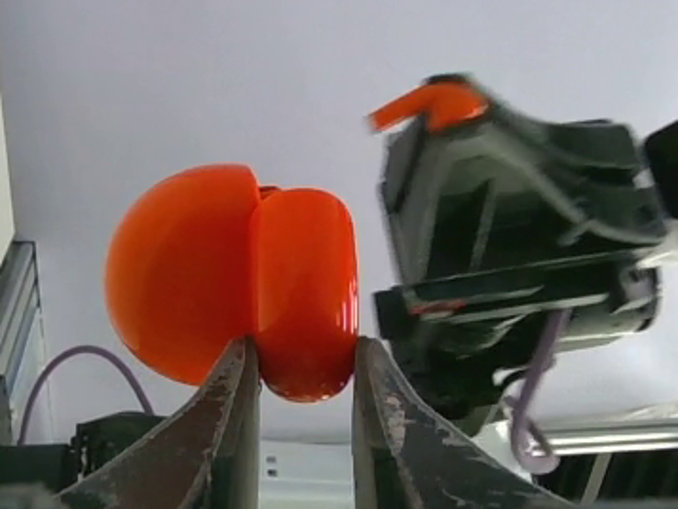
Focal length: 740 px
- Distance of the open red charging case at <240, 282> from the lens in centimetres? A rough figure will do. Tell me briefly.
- About 14 centimeters from the camera.
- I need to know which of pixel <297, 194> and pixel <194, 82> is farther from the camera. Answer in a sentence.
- The farther one is pixel <194, 82>.
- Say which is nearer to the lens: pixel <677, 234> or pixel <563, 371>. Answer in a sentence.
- Pixel <677, 234> sits closer.
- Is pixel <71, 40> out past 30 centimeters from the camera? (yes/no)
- yes
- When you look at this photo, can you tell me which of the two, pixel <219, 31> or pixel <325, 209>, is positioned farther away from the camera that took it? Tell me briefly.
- Looks like pixel <219, 31>.
